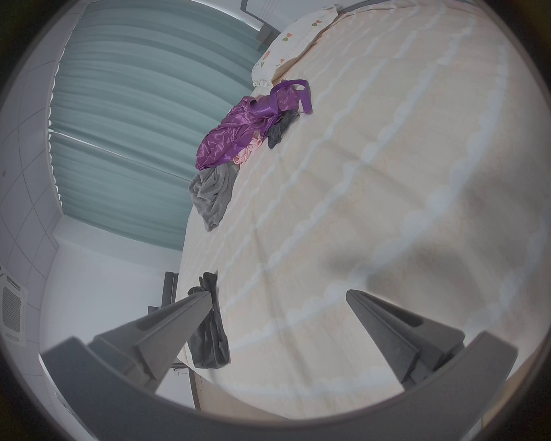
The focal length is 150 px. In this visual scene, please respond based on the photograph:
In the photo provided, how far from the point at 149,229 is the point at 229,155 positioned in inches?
96.33

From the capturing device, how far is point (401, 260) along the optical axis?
0.082 meters

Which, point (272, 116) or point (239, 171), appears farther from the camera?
point (239, 171)

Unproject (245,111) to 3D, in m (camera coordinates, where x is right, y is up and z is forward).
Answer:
(-0.075, 0.270, 0.313)

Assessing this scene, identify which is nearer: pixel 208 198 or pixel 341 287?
pixel 341 287

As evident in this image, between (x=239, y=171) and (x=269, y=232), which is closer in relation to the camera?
(x=269, y=232)

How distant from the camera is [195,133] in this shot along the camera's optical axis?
1233 mm

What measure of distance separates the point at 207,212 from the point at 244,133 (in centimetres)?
23.7

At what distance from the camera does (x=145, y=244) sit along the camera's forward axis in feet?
6.954

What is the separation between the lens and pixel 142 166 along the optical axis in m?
1.277

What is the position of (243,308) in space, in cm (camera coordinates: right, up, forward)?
(-5.2, -14.2, 21.8)

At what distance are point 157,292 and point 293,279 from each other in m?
2.876

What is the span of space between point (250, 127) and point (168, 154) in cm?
153.5

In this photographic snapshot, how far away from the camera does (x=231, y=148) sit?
1.329 feet

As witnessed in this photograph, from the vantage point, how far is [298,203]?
0.604 feet

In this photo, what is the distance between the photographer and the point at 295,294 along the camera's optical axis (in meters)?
0.148

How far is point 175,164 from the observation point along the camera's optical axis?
1.406m

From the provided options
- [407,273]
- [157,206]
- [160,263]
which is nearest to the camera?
[407,273]

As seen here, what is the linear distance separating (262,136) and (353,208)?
0.318 metres

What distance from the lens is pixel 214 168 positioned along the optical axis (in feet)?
1.391

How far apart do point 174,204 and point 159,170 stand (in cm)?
52.2

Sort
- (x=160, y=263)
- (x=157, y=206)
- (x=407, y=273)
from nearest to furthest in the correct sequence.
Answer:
(x=407, y=273) < (x=157, y=206) < (x=160, y=263)

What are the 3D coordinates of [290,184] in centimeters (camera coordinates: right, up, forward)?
(2.1, 5.1, 20.7)
